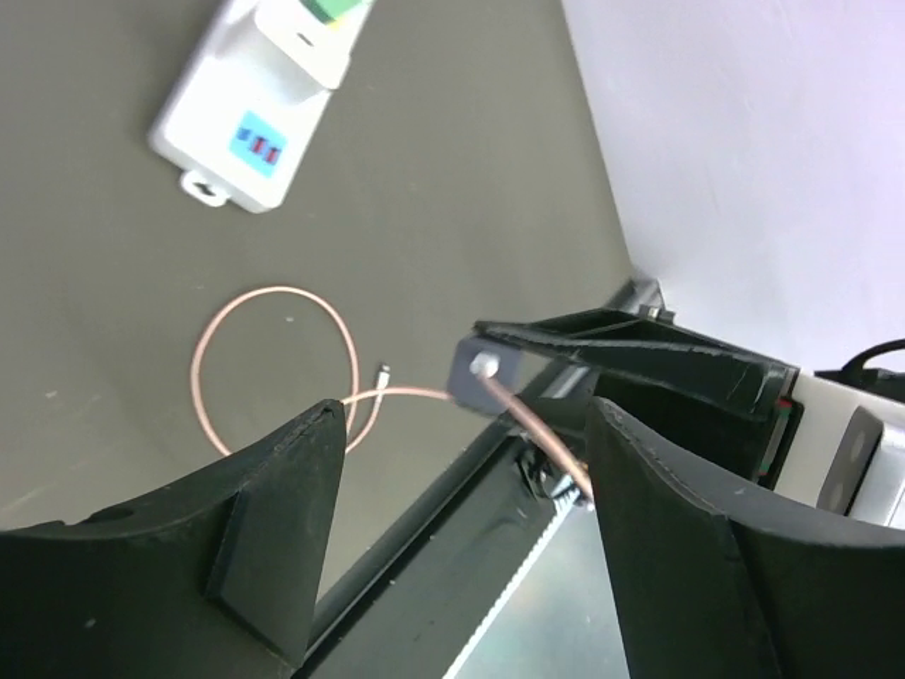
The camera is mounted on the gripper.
Looking at the image, how far left or right of the fingertips is the white power strip seen at 241,116 (millimetres)? Answer in JSON. Count right as positive.
Answer: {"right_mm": -140}
How far forward is the white power strip seen at 241,116, measured from the fingertips along where the gripper points (millimetres)? Answer in JSON.
Answer: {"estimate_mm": 244}
